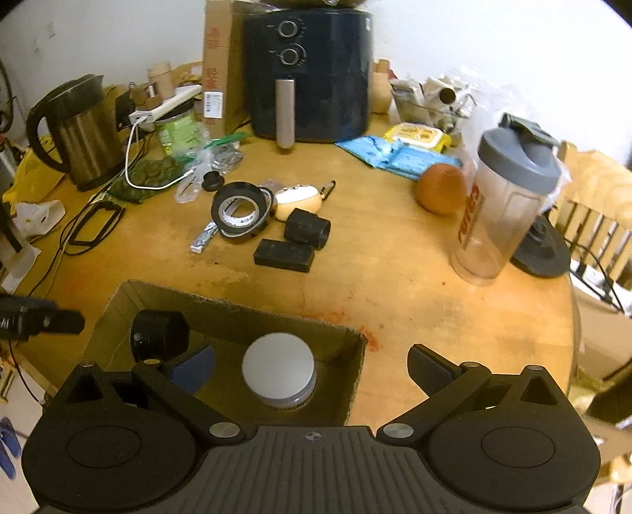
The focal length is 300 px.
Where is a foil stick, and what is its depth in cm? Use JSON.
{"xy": [204, 237], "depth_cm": 38.3}
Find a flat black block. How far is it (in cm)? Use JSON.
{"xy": [284, 255], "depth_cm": 34.9}
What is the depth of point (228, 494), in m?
0.036
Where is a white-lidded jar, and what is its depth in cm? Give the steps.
Position in the image: (279, 370)
Edge pixels: (242, 376), (314, 365)
Span in pixels = √((314 − 242)² + (376 − 365)²) = 73 px
Physical span ≈ 5.3 cm
Depth = focal length × physical span ÷ span in pixels = 300 × 5.3 ÷ 73 = 21.8 cm
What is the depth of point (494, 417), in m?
0.053
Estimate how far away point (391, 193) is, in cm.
45.2
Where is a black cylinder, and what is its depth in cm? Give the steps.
Position in the image: (307, 228)
Edge pixels: (285, 222), (329, 236)
Span in pixels = √((329 − 285)² + (236 − 222)²) = 46 px
Physical span ≈ 5.5 cm
Depth = focal length × physical span ÷ span in pixels = 300 × 5.5 ÷ 46 = 35.9 cm
